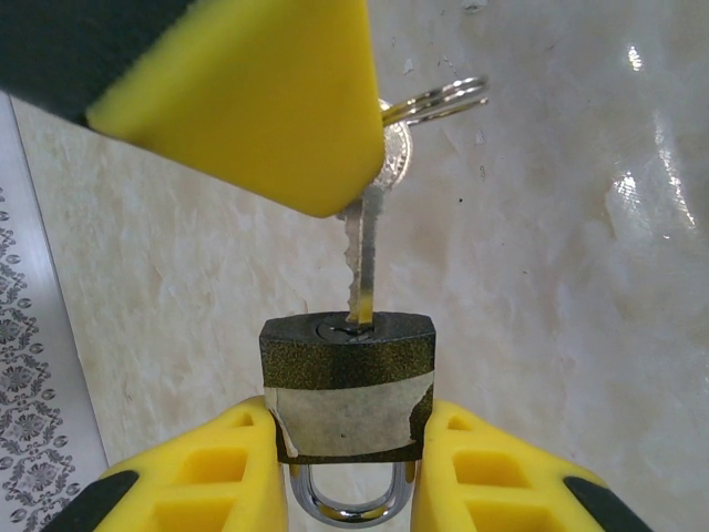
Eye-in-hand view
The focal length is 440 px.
<question>Looking at the dark padlock, how wide is it? Report lengths in cm. Tell me briefly.</question>
<answer>Probably around 3.1 cm.</answer>
